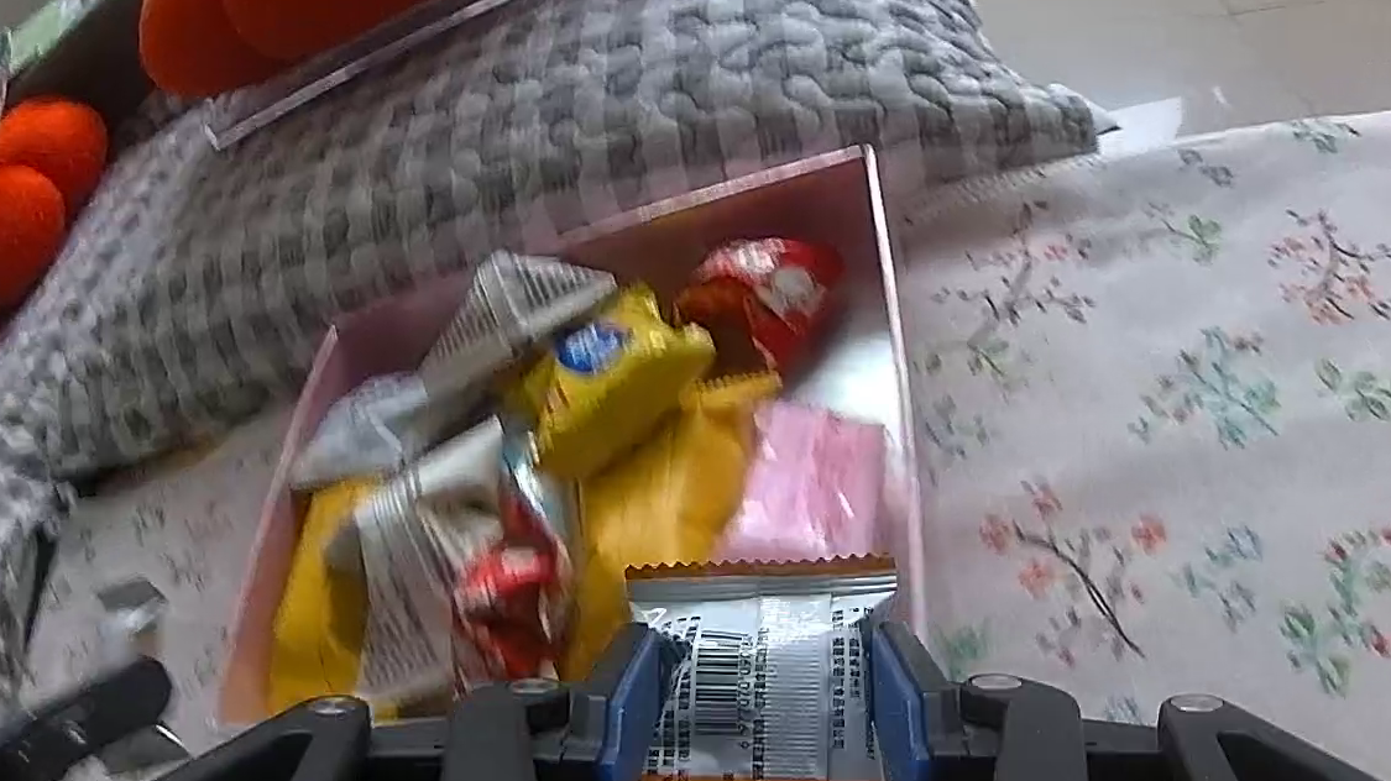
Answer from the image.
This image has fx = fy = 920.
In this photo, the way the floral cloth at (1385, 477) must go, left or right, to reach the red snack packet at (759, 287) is left.
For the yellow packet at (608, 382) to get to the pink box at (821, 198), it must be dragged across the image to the right.
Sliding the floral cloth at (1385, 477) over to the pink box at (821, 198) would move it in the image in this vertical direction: up.
